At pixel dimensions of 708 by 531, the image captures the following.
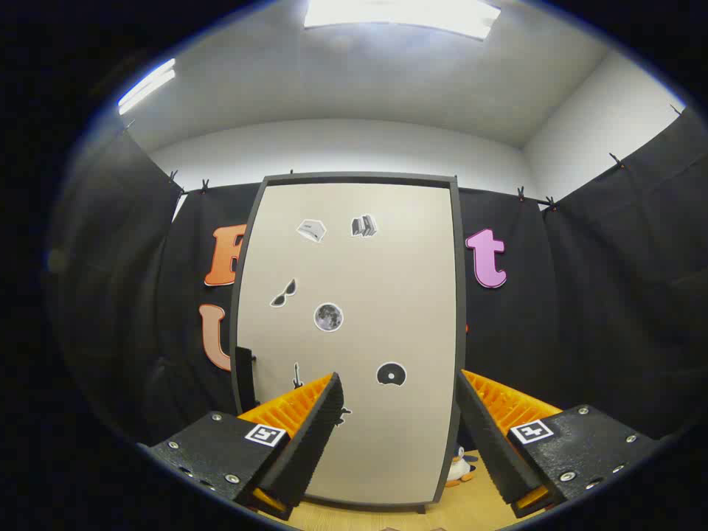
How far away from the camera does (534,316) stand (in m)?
0.896

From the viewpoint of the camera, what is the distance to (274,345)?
0.380 m

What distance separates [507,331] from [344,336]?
909 millimetres

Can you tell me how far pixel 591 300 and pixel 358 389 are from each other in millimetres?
997

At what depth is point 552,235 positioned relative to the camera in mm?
896

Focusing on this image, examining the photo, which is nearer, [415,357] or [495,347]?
[415,357]

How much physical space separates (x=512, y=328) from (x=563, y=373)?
37.5 centimetres

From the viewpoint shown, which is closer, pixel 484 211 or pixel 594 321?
pixel 594 321

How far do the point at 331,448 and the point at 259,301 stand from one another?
13.12 inches

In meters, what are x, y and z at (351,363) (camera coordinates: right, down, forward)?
(-0.010, 0.174, 0.349)

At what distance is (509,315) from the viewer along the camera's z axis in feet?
3.029

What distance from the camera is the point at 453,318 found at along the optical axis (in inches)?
13.70

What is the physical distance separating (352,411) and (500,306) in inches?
36.05

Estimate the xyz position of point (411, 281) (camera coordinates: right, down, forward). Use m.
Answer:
(0.091, 0.029, 0.375)

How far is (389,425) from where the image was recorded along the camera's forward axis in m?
0.308

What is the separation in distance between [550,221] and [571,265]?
0.307 m

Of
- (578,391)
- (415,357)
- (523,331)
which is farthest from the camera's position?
(523,331)

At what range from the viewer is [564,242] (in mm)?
813

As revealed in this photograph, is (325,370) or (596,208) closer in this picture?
(325,370)

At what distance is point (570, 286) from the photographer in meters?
0.751

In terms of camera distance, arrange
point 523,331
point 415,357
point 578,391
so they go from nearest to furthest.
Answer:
point 415,357, point 578,391, point 523,331

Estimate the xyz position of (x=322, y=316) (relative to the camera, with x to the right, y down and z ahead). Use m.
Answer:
(-0.052, 0.093, 0.379)

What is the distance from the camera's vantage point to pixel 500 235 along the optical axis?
1.061 meters
